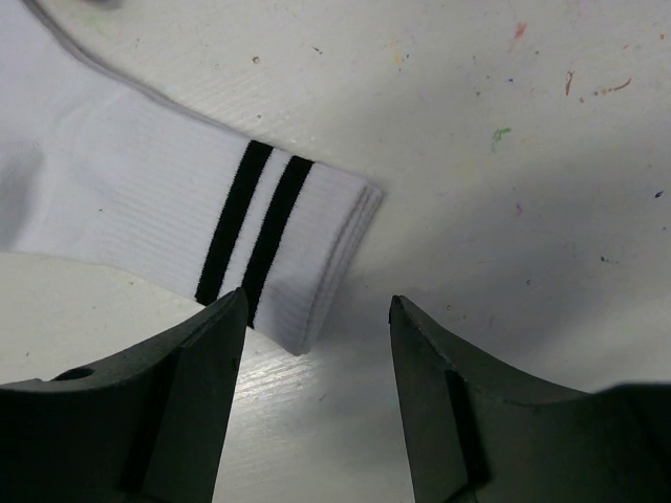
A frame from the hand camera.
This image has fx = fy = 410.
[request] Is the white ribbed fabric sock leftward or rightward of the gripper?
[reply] My answer: left.
